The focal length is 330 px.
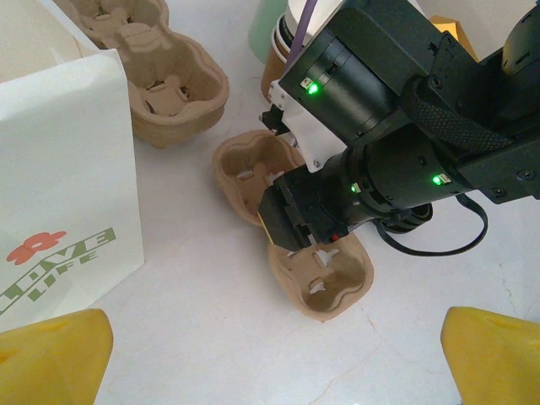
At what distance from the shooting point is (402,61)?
5.97 inches

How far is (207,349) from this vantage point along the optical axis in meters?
0.31

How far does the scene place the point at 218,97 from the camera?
13.08 inches

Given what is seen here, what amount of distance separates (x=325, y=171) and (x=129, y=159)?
0.508ft

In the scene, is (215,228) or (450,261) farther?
(450,261)

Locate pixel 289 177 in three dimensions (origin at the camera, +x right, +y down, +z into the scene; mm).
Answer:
(15, -19, 255)

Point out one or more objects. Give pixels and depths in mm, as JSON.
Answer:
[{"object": "white bag", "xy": [59, 168], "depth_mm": 115}]

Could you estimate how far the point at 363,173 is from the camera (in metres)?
0.22

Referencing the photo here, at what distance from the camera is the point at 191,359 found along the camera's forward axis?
0.30 metres

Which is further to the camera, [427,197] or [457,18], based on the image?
[457,18]

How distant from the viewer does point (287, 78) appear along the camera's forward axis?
177 mm

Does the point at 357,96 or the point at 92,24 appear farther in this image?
the point at 92,24

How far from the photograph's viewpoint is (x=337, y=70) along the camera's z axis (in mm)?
164

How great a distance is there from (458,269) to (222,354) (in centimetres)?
33.8

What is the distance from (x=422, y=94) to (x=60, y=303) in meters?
0.27

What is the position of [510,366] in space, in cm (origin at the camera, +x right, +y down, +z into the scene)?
(5.0, 3.5, 6.9)

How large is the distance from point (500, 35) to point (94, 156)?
2.603 ft

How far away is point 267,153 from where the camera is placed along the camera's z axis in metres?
0.39
